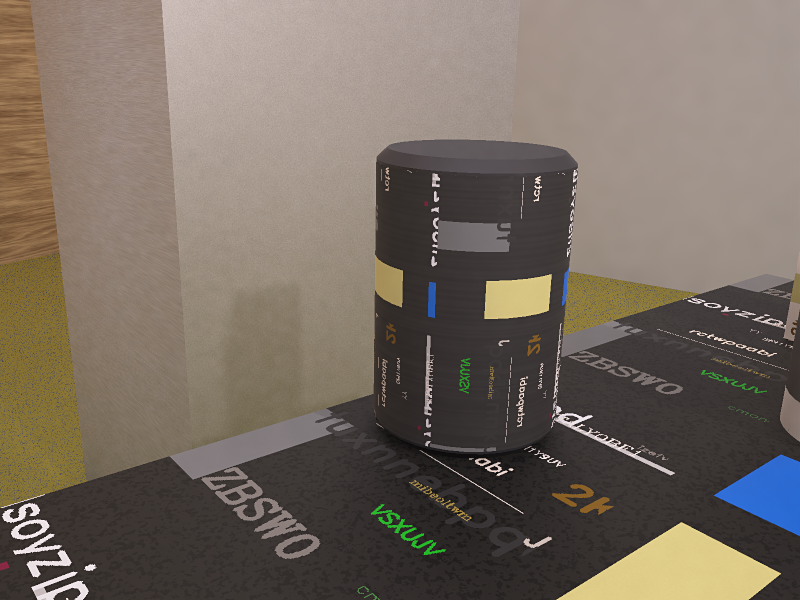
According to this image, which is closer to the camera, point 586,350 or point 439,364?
point 439,364

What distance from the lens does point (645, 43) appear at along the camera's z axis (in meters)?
2.55

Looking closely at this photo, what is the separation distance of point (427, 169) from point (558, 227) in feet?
0.17

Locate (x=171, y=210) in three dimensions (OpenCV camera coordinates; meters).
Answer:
(-0.259, -0.102, 0.862)

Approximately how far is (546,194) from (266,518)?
14.0 cm

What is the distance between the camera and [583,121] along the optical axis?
273.1 centimetres

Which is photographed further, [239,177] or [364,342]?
[364,342]

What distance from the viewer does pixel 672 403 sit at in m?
0.33

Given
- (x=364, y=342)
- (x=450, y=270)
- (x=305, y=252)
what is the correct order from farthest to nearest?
(x=364, y=342) > (x=305, y=252) > (x=450, y=270)

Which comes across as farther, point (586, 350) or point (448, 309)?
point (586, 350)

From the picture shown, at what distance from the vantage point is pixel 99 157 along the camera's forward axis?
3.372 feet

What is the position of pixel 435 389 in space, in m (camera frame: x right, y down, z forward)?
(0.013, 0.032, 0.272)

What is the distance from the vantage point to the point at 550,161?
257 millimetres

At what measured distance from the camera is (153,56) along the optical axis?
2.713 feet

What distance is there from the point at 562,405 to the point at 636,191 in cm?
251.7

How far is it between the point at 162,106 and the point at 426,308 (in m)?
0.66

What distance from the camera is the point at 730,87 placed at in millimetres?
2441

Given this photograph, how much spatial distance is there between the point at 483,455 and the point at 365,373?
0.82 meters

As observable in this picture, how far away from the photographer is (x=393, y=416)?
0.29 metres

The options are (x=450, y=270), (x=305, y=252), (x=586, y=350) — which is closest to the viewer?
(x=450, y=270)

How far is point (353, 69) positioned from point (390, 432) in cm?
74.4

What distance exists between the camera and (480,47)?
107.3 cm

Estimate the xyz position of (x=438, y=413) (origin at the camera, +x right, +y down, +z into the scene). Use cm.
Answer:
(1.4, 4.1, 27.4)
